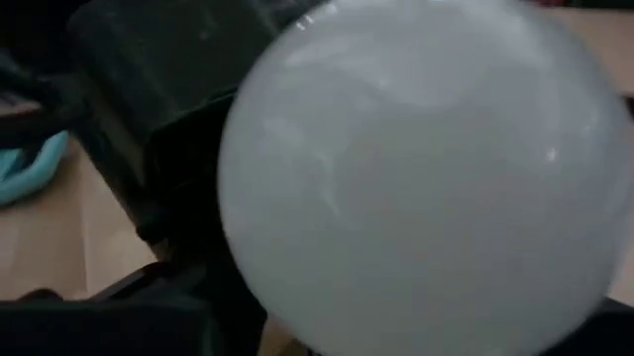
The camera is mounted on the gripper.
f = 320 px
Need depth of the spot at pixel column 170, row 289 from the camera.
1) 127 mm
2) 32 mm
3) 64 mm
3)
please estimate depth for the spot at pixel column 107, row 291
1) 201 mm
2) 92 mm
2)
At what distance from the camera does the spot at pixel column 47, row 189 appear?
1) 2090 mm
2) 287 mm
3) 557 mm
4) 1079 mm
2)
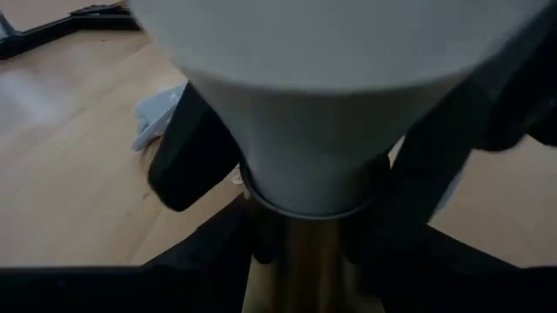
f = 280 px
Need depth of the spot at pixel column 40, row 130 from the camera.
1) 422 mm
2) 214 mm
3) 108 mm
2)
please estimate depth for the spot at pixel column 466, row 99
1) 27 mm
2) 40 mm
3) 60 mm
3)
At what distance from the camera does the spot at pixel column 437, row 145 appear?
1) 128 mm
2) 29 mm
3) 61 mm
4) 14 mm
3)
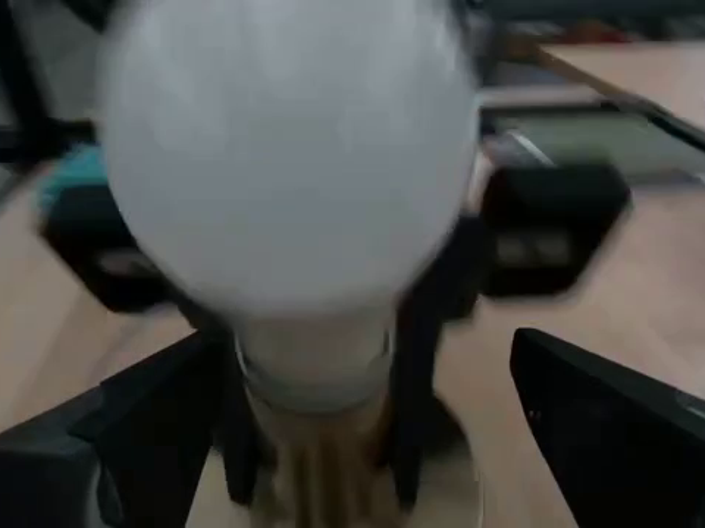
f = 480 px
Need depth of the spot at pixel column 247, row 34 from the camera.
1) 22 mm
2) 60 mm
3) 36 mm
2)
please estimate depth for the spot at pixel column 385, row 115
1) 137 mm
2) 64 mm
2)
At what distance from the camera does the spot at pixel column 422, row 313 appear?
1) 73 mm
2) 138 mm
2)
